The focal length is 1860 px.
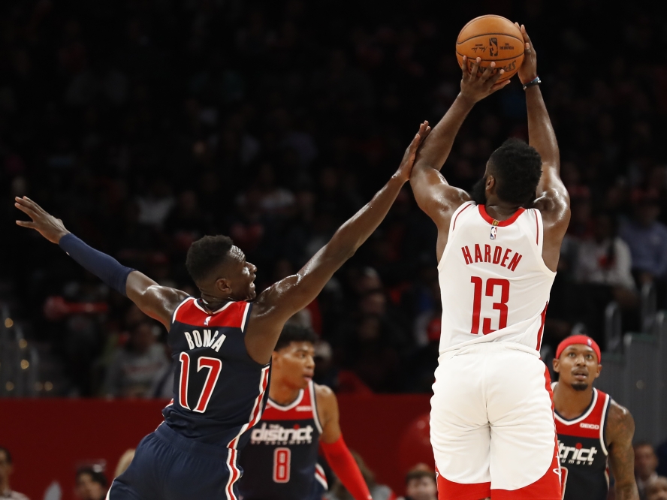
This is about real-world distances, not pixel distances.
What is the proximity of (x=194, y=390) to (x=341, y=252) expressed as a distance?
0.99 meters

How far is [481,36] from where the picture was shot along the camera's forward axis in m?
9.54

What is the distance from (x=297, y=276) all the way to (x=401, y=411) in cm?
883

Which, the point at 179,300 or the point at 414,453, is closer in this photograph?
the point at 179,300

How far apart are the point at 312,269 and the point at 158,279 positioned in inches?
438

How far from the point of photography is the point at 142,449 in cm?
894

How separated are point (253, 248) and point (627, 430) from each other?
10.5 m

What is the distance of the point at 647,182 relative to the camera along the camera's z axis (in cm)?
2403

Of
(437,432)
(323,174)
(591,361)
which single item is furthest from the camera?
(323,174)

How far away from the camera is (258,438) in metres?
12.9

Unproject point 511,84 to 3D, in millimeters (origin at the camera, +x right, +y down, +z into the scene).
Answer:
(2528, -2357, 26483)

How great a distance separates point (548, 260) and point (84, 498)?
8.23 m

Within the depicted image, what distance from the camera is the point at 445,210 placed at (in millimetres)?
8917

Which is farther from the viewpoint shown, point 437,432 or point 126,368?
point 126,368

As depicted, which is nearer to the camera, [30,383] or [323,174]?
[30,383]

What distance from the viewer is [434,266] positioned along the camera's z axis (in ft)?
69.5

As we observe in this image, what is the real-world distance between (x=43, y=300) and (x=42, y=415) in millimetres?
4105

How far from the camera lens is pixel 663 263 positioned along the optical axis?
72.8 feet

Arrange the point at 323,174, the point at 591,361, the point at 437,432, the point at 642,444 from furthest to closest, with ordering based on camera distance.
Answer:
the point at 323,174, the point at 642,444, the point at 591,361, the point at 437,432

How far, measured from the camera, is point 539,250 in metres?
8.53

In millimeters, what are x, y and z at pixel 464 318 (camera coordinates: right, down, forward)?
(606, 318, 8609)

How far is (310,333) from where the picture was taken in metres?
13.0

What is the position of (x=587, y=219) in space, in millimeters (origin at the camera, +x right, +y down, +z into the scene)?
(2953, -354, 21673)
